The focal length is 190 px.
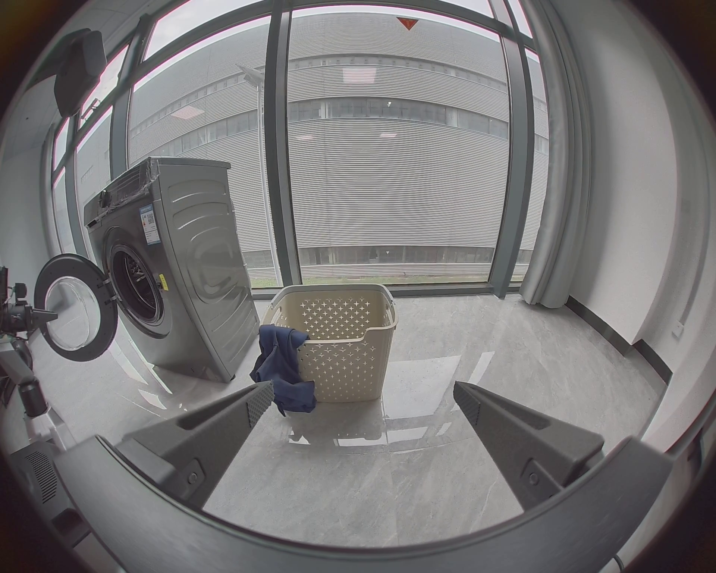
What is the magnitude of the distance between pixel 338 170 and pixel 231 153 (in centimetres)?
66.7

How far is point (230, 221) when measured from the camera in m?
0.689

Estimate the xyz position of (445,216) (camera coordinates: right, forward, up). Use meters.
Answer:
(0.553, 1.140, 0.444)

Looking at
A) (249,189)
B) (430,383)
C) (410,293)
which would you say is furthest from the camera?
(410,293)

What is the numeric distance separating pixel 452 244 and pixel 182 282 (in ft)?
4.669

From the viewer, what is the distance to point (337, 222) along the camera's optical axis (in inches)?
44.94

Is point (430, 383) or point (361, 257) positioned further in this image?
point (361, 257)

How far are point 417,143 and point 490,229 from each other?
765 mm

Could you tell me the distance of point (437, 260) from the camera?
1277 millimetres

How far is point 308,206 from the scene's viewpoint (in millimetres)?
1092

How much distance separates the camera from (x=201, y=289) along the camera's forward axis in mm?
538

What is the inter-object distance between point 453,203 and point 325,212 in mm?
805

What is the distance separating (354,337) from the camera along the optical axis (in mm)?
774

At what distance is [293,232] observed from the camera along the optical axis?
44.47 inches

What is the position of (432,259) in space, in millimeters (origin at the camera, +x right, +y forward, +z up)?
(507, 1273, 183)

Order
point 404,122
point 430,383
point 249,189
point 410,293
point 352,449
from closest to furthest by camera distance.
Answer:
point 352,449
point 430,383
point 404,122
point 249,189
point 410,293

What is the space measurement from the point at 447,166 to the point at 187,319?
4.785ft

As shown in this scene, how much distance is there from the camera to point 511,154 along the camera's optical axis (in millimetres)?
907

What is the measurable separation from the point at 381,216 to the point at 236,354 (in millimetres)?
1059

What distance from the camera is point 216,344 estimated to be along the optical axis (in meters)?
0.601

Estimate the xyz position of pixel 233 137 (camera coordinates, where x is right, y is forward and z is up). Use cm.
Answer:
(-73.8, 84.1, 87.9)

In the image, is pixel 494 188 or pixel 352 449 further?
pixel 494 188

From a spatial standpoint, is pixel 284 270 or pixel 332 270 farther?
pixel 332 270
